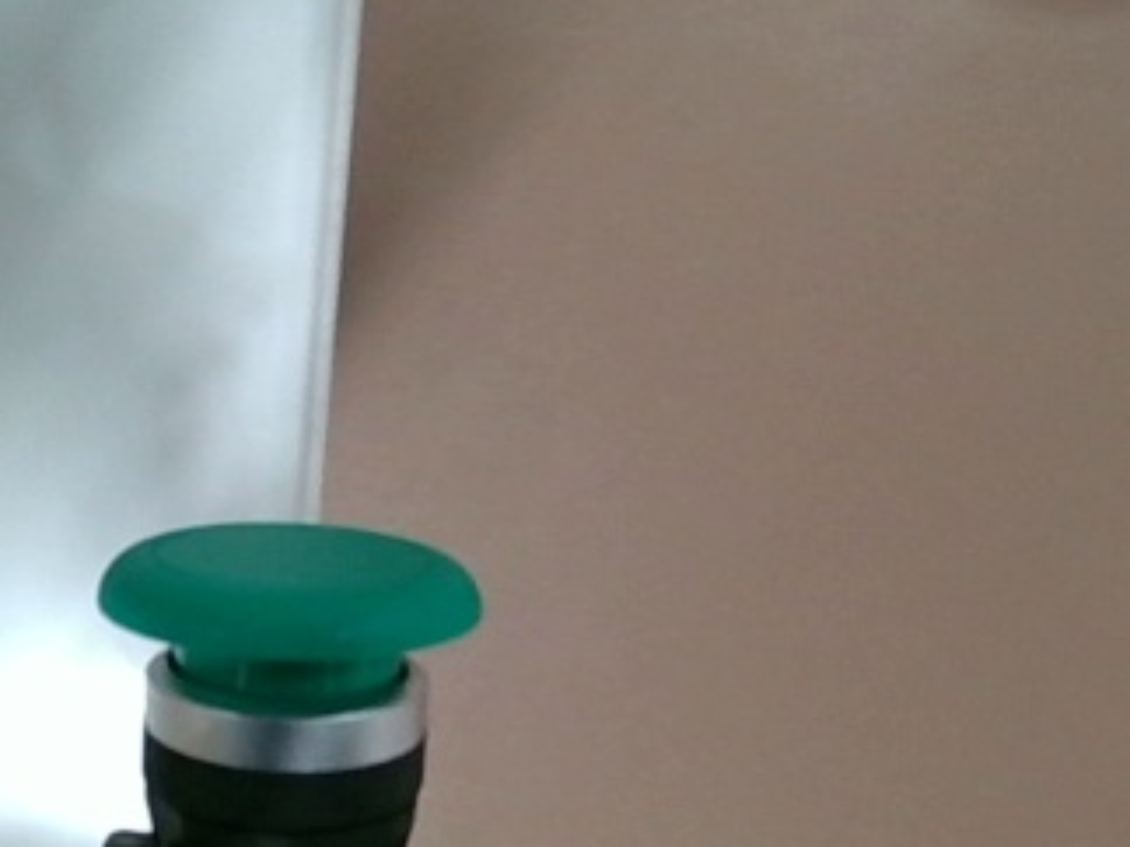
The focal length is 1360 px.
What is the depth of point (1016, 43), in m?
0.360
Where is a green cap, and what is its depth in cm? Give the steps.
Position in the image: (281, 617)
Edges: (110, 617), (477, 617)
Span in the image = 477 - 110 = 367 px
Actual span: about 3.6 cm
Depth = focal length * actual span / span in the image = 1360 * 3.6 / 367 = 13.3 cm
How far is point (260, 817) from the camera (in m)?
0.128
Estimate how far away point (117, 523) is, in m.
0.258
